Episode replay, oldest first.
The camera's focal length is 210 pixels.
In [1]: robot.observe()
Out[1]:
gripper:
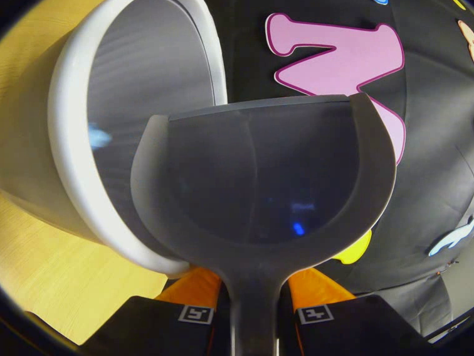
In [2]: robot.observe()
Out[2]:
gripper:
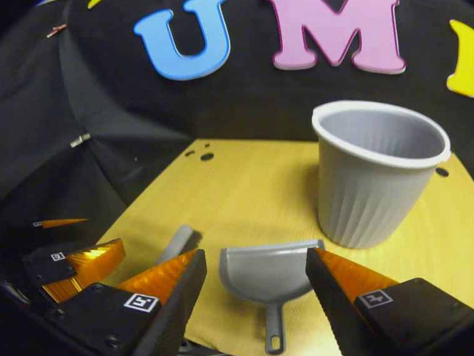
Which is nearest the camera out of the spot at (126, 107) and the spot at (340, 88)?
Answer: the spot at (340, 88)
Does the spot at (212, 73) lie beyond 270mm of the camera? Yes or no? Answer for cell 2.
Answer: yes
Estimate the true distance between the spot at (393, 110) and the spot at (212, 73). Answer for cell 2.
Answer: roughly 531mm
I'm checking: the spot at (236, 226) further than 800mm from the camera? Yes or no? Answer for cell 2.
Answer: no
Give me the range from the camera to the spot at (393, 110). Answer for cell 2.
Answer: roughly 318mm
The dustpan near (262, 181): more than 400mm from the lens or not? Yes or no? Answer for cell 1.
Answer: no
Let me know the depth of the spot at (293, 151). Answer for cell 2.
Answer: roughly 705mm
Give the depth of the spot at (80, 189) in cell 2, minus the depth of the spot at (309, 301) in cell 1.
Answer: 755mm
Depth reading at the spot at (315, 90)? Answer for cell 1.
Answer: roughly 334mm
